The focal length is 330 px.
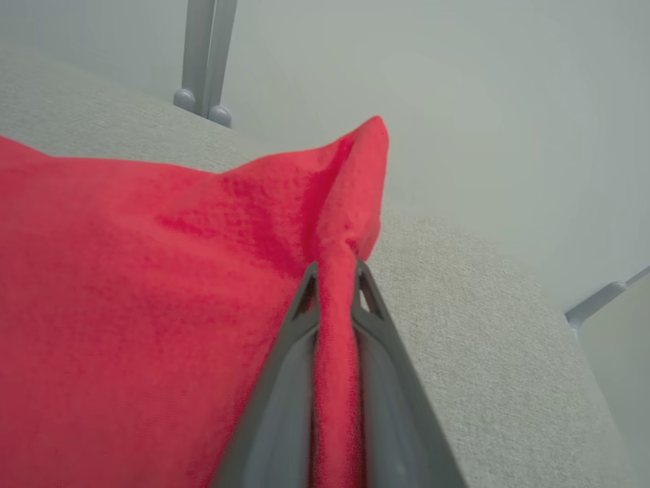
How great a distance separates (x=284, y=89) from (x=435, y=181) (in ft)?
1.092

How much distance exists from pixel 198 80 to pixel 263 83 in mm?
125

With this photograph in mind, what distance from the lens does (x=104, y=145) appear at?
23.8 cm

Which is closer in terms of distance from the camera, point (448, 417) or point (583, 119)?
point (448, 417)

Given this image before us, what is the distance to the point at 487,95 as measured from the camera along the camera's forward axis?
21.33 inches

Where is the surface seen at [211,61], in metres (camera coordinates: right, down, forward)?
(-0.196, -0.316, 0.570)

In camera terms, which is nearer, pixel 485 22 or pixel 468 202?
pixel 485 22

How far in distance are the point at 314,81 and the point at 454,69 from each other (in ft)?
0.747

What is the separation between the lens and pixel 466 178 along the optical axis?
0.644 m

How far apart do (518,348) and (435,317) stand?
8.2cm

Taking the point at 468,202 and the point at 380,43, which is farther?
the point at 468,202

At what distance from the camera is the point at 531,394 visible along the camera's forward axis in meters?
0.239

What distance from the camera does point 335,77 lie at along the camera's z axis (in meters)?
0.559

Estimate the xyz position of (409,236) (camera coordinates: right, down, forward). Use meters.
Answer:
(0.080, -0.007, 0.315)

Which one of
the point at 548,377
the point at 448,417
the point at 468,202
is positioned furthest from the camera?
the point at 468,202

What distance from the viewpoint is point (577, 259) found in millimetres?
729

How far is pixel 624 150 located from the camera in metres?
0.566

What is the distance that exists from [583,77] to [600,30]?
66 millimetres

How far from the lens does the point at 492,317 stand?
0.281 metres

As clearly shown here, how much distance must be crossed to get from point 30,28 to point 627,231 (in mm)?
1214

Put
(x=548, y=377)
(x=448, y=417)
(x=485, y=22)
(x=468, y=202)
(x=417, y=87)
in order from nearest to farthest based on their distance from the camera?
(x=448, y=417), (x=548, y=377), (x=485, y=22), (x=417, y=87), (x=468, y=202)

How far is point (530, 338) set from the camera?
0.934 ft

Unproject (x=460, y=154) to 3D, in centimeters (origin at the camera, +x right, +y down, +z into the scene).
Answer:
(25.0, -16.6, 61.5)
